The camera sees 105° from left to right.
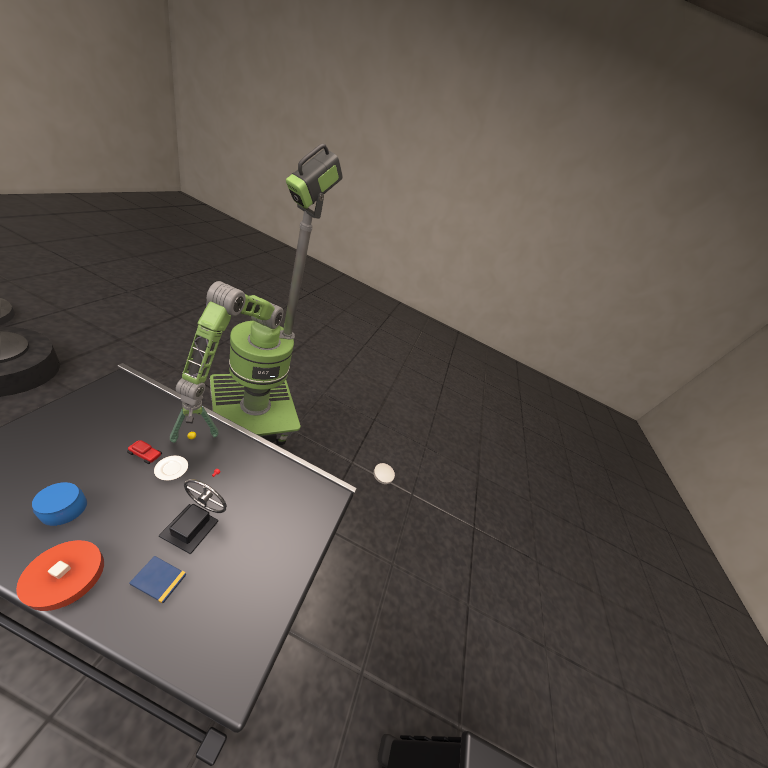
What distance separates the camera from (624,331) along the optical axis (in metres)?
4.68

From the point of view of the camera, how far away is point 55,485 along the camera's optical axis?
103.4 cm

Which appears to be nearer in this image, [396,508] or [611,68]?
[396,508]

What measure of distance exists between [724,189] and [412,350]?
4.19 metres

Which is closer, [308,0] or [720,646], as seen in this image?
[720,646]

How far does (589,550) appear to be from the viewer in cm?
282.9

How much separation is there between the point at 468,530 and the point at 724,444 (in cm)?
399.0

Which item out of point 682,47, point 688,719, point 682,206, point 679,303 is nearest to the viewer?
point 688,719

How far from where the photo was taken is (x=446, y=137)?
409.7 centimetres

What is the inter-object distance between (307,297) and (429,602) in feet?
13.08

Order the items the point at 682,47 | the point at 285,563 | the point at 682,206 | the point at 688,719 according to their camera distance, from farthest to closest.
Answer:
the point at 682,206 → the point at 682,47 → the point at 688,719 → the point at 285,563

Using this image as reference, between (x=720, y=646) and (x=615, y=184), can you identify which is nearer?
(x=720, y=646)

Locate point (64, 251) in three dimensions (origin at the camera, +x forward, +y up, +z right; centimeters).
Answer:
(331.4, 148.2, -357.5)

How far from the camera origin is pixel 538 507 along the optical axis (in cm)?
300.1

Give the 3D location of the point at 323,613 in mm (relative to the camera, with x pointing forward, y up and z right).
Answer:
(1776, -1376, -363)

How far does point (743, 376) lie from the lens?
4.05 metres

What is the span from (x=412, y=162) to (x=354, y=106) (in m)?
1.10

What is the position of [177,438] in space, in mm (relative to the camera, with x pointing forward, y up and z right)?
(1337, -246, -932)

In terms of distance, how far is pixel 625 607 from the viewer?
2.52 m

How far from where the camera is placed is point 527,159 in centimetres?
396.0

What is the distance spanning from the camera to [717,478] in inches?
148.08

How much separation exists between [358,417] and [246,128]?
5.21 metres

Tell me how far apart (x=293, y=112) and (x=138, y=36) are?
2.22 meters
